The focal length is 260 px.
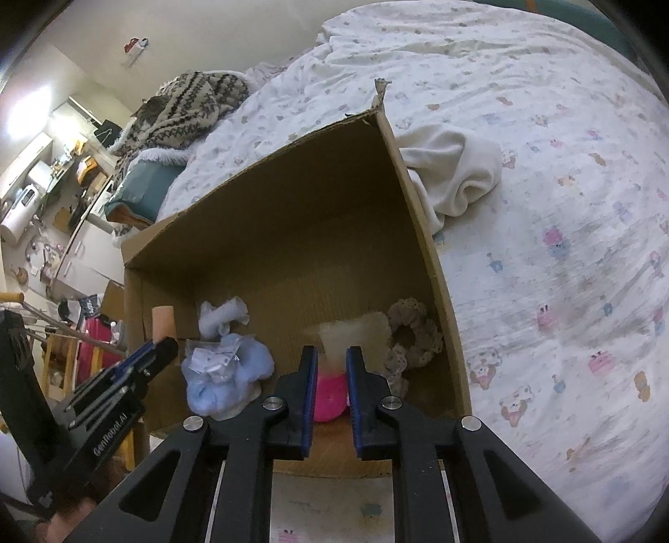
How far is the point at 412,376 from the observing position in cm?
18.4

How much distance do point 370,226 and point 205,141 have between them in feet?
2.061

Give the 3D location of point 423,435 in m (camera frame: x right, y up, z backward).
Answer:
(0.026, -0.041, -0.062)

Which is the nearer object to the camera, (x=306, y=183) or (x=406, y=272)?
(x=306, y=183)

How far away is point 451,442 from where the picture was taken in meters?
0.062

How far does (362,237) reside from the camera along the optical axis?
0.712 feet

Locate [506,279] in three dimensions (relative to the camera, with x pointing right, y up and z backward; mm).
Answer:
(144, 9, -179)

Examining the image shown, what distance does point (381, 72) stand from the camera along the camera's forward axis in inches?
17.48

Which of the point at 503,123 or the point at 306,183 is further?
the point at 503,123

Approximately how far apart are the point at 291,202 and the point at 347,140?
74 mm

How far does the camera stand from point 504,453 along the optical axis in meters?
0.049

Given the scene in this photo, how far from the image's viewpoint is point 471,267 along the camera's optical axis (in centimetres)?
19.8

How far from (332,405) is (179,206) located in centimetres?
49.7

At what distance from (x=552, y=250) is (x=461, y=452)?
0.662ft

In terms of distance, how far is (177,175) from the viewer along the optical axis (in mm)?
569

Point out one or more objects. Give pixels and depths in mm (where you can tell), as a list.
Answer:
- pale blue soft toy (226, 376): 201 mm
- patterned duvet (565, 209)
- beige lace scrunchie (414, 338)
- cream cloth (452, 171): 190 mm
- open cardboard box (293, 217): 215 mm

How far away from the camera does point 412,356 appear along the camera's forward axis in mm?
177

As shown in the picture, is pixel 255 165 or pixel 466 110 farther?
pixel 466 110
